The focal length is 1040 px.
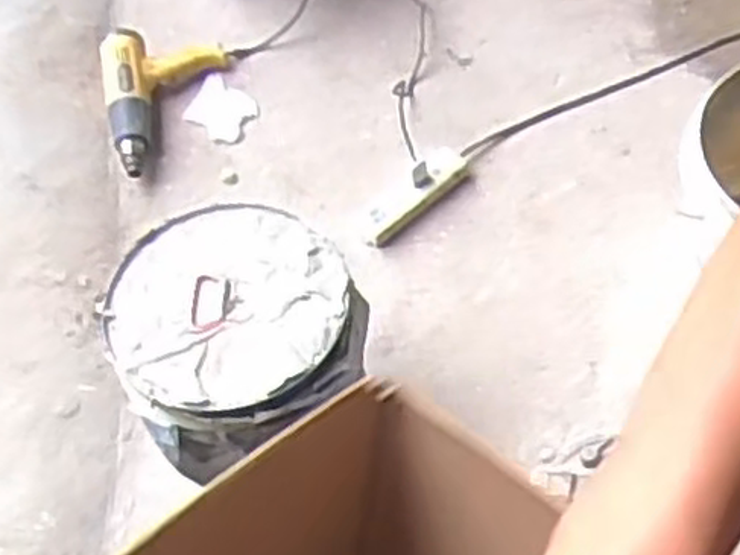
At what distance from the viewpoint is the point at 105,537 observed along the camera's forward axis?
1.387m

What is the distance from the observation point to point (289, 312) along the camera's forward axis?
3.785ft

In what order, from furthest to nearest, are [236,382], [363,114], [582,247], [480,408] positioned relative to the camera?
[363,114], [582,247], [480,408], [236,382]

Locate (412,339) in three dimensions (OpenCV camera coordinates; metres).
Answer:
(0.060, 0.088, 1.458)

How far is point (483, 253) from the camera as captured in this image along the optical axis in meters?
1.558

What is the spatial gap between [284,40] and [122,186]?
400mm

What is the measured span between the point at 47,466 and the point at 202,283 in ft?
1.350

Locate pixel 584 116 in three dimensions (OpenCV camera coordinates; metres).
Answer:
(0.344, -0.259, 1.652)

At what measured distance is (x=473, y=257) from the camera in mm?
1555

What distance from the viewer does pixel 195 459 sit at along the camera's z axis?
3.794 ft

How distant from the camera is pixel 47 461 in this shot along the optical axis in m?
1.419

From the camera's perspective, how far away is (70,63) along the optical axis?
182.9 cm

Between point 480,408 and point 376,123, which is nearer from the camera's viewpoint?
point 480,408

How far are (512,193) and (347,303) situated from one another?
54.6cm

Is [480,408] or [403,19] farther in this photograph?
[403,19]

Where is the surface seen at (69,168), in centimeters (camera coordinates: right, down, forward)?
(-47.1, -17.2, 170.3)

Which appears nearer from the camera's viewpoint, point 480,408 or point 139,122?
point 480,408

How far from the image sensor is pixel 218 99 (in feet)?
5.863

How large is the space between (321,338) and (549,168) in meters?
0.651

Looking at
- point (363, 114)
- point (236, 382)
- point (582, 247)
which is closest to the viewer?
point (236, 382)

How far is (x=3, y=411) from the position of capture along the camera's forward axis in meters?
1.441

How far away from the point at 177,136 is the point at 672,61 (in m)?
0.837

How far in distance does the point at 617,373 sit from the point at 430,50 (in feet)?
2.190
